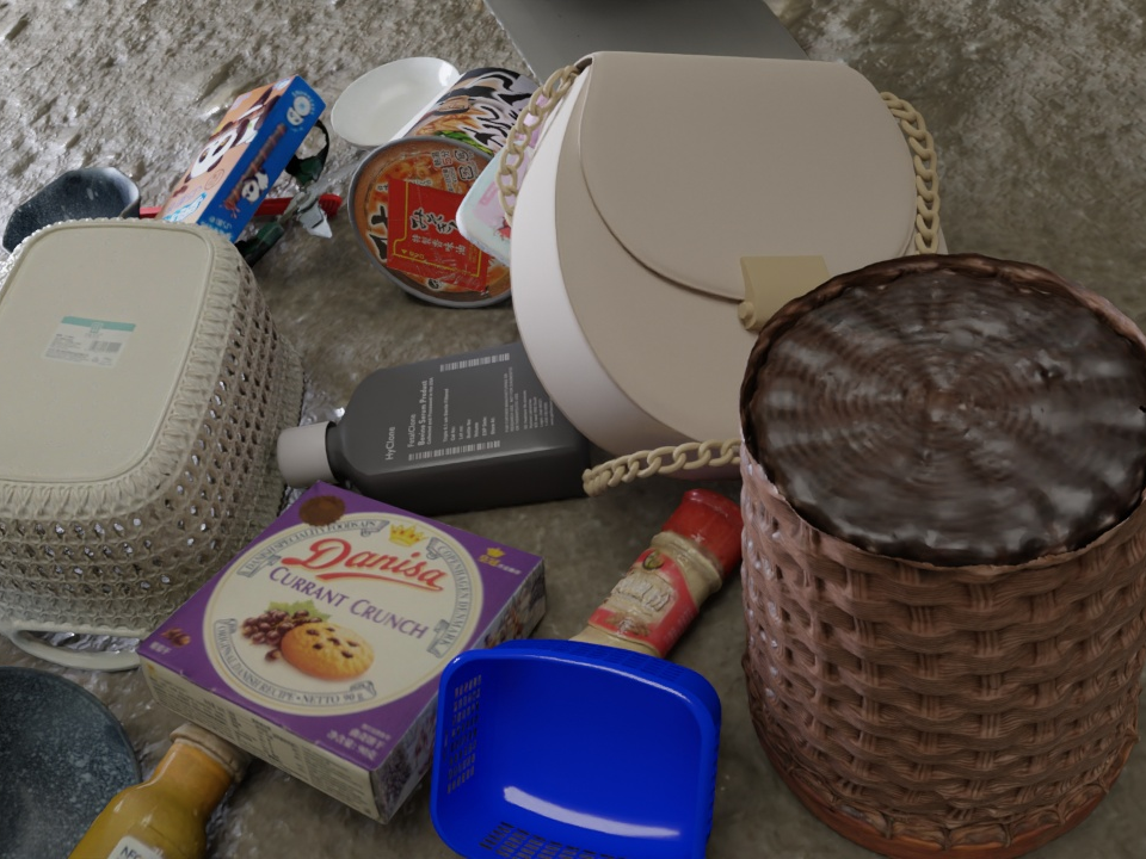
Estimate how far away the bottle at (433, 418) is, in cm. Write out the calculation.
Endpoints: (283, 477), (584, 438)
Actual size ≈ 17.2 cm
Apparent size = √((584 − 283)² + (477 − 438)²) = 304 px
Focal length ≈ 1100 px
Distance = focal length × actual size / apparent size = 1100 × 17.2 / 304 = 62.2 cm
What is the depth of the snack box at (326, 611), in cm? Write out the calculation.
Endpoints: (437, 520), (258, 759)
Actual size ≈ 14.6 cm
Apparent size = √((437 − 258)² + (759 − 520)²) = 299 px
Distance = focal length × actual size / apparent size = 1100 × 14.6 / 299 = 53.7 cm
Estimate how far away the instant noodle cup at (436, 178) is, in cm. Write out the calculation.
Endpoints: (476, 68), (476, 307)
Actual size ≈ 15.4 cm
Apparent size = 307 − 68 = 239 px
Distance = focal length × actual size / apparent size = 1100 × 15.4 / 239 = 70.9 cm
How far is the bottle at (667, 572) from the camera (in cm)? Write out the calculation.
Endpoints: (731, 499), (615, 647)
Actual size ≈ 9.0 cm
Apparent size = √((731 − 615)² + (647 − 499)²) = 188 px
Distance = focal length × actual size / apparent size = 1100 × 9.0 / 188 = 52.7 cm
